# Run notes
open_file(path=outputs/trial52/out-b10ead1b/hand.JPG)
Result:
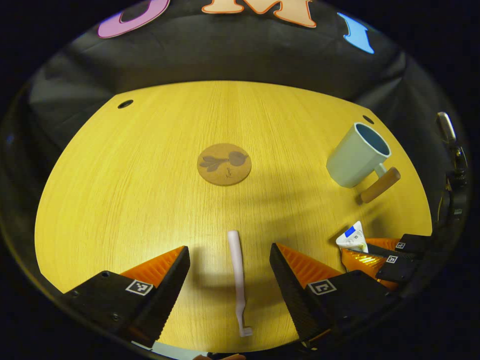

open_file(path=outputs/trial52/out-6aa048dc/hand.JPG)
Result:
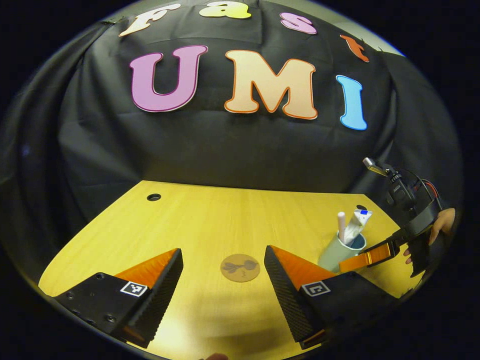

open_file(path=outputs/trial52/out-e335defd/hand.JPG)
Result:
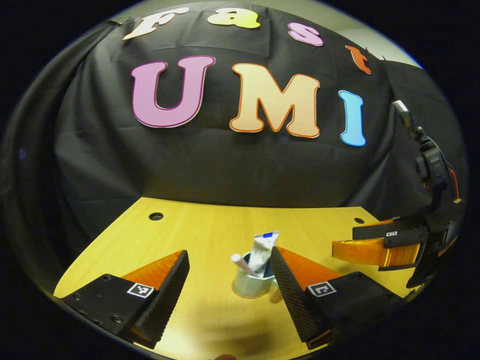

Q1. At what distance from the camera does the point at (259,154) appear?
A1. Approx. 0.576 m

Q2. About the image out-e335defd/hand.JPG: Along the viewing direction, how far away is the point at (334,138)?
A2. Approx. 0.585 m

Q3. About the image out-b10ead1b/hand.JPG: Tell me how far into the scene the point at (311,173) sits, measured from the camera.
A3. Approx. 0.256 m

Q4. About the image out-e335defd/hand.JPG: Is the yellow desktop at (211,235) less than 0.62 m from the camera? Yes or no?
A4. Yes

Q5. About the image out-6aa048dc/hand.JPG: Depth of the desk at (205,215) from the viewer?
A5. Approx. 0.478 m

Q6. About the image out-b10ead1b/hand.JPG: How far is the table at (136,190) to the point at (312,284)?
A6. Approx. 0.255 m

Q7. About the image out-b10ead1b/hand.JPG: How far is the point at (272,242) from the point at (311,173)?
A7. Approx. 0.148 m

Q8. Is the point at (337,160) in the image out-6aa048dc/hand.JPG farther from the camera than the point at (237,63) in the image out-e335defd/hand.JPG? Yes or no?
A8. Yes

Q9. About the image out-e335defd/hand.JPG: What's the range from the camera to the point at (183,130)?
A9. Approx. 0.499 m

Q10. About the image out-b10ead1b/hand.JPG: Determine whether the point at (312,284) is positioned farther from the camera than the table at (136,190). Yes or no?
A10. No

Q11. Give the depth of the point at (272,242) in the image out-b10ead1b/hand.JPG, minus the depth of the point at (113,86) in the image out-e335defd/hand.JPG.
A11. -0.173 m

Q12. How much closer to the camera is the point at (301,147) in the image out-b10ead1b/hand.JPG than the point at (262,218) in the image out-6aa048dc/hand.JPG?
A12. 0.207 m

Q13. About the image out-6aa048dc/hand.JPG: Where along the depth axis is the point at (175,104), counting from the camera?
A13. Approx. 0.472 m

